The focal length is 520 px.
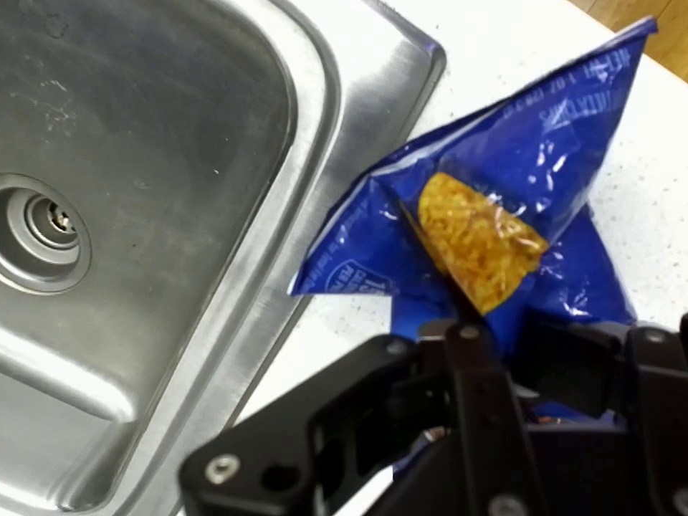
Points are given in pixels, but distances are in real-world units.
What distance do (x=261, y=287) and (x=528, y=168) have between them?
204 mm

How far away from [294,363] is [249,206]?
14.0 cm

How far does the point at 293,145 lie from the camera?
0.887 feet

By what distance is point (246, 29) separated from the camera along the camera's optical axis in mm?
259

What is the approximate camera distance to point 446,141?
0.14m

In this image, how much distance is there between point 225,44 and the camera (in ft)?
1.21

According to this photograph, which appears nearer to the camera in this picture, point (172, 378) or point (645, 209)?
point (645, 209)

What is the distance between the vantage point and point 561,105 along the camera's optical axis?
0.412 feet

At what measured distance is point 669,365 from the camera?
3.92 inches

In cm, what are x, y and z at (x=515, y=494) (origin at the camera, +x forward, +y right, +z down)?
(7.1, 2.4, 3.2)

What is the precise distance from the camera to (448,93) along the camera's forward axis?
0.24 metres

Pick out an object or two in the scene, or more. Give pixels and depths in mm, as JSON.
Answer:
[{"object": "bag", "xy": [546, 165], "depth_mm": 127}]

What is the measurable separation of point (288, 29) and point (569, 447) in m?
0.22

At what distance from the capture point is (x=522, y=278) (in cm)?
13.2

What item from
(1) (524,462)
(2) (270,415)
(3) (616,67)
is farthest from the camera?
(3) (616,67)

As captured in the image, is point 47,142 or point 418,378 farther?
point 47,142

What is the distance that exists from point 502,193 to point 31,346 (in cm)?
51.7

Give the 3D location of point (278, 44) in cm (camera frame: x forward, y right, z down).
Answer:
(25.0, -3.1, -10.2)
